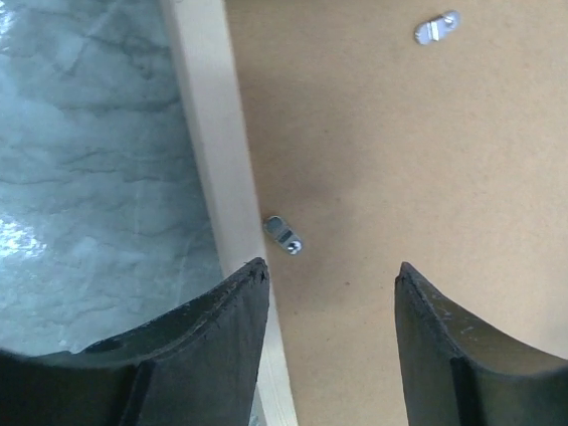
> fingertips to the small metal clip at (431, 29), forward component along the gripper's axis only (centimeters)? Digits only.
8.6
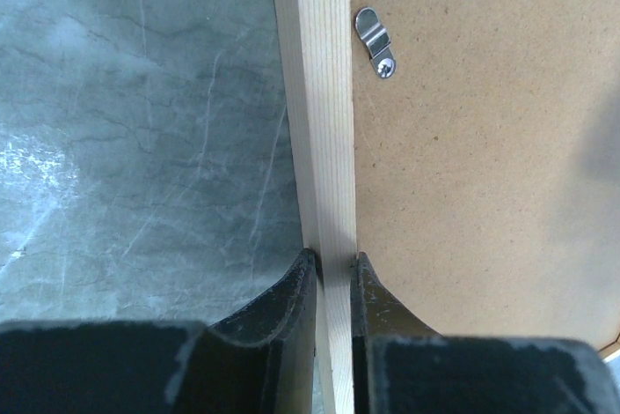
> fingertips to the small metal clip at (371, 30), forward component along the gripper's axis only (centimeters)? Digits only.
3.4
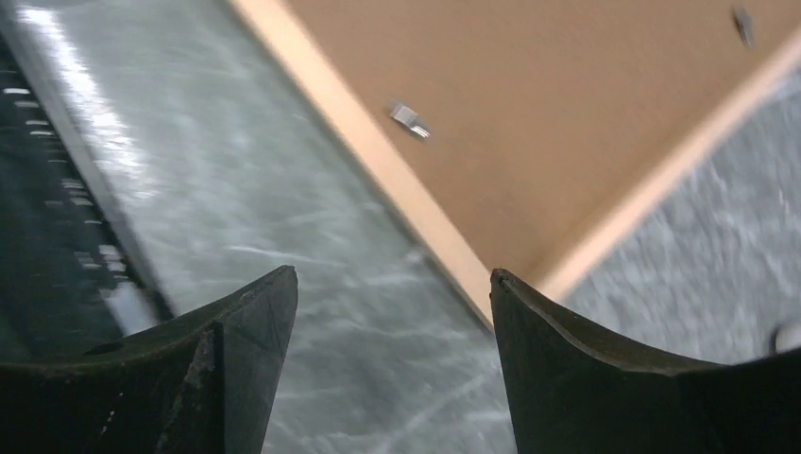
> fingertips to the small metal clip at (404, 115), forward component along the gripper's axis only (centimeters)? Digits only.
7.2
